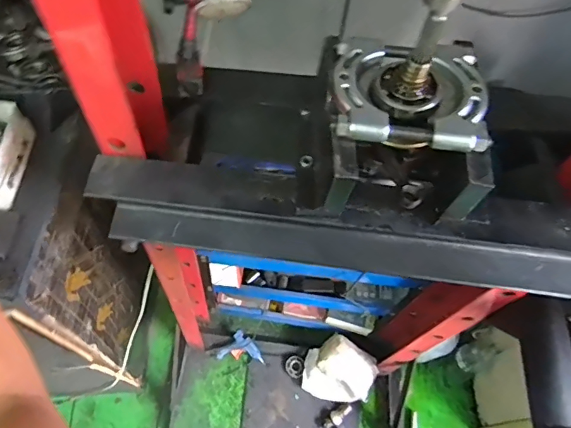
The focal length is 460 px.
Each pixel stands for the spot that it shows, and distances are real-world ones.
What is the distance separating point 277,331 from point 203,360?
0.794ft

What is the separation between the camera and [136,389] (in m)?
1.312

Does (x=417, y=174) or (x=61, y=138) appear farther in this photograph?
(x=61, y=138)

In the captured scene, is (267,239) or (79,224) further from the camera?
(79,224)

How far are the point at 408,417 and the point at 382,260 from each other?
1.012 m

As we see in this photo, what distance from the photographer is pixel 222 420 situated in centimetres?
135.2

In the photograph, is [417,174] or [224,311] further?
[224,311]

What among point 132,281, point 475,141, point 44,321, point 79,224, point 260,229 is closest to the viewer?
point 475,141

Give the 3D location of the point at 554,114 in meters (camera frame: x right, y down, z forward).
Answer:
(0.302, -0.117, 0.569)

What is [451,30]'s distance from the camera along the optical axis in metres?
0.845

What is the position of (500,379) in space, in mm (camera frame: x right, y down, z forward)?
(577, 449, 1406)

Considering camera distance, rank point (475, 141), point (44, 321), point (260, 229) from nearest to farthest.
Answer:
point (475, 141) → point (260, 229) → point (44, 321)

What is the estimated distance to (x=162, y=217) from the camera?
1.845ft

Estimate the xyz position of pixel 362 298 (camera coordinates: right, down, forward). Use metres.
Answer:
(0.182, 0.207, 1.199)

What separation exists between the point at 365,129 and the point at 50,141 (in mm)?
498

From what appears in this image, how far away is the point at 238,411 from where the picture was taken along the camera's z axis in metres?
1.376

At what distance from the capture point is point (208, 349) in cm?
141.2

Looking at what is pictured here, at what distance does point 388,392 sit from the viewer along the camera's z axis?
4.713ft

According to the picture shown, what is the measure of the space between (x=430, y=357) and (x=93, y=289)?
0.998 metres

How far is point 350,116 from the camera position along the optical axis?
16.55 inches

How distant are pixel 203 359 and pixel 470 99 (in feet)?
3.880

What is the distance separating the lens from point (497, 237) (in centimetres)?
49.3

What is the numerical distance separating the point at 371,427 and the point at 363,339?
0.243m
